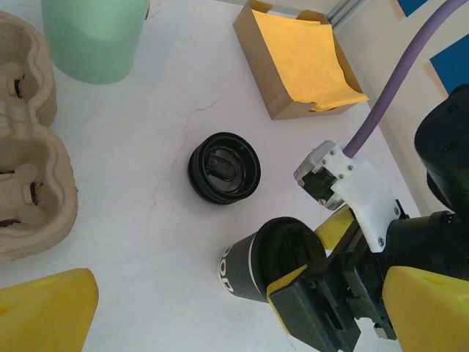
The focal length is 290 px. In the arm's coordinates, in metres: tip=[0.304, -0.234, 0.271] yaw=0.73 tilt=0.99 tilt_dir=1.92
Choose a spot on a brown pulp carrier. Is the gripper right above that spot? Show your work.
Brown pulp carrier: pixel (26, 183)
Where the gripper would land: (117, 302)
Offset right in the image ≈ -0.099 m
Offset up in the image ≈ 0.094 m
Image right, in the arm's axes = (cos(yaw), sin(yaw)) = (cos(0.73), sin(0.73)) = (0.745, 0.667)
Image up, in the arm's axes = (-sin(yaw), cos(yaw)) = (-0.667, 0.745)
Move = offset right * image right + offset up * image up = -0.099 * (0.745, 0.667) + 0.094 * (-0.667, 0.745) = (-0.136, 0.004) m
New position = tip + move = (0.304, -0.234) + (-0.136, 0.004) = (0.168, -0.230) m
Distance to move = sqrt((-0.136)^2 + 0.004^2) = 0.136 m
Lined up (within 0.02 m)? 0.136 >= 0.02, so no
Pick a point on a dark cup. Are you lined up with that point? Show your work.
Dark cup: pixel (245, 267)
Where the gripper would land: (117, 302)
Offset right in the image ≈ 0.098 m
Offset up in the image ≈ 0.030 m
Image right, in the arm's axes = (cos(yaw), sin(yaw)) = (cos(0.73), sin(0.73)) = (0.745, 0.667)
Image up, in the arm's axes = (-sin(yaw), cos(yaw)) = (-0.667, 0.745)
Move = offset right * image right + offset up * image up = 0.098 * (0.745, 0.667) + 0.030 * (-0.667, 0.745) = (0.053, 0.088) m
New position = tip + move = (0.304, -0.234) + (0.053, 0.088) = (0.357, -0.146) m
Distance to move = sqrt(0.053^2 + 0.088^2) = 0.103 m
Lined up (within 0.02 m)? 0.103 >= 0.02, so no
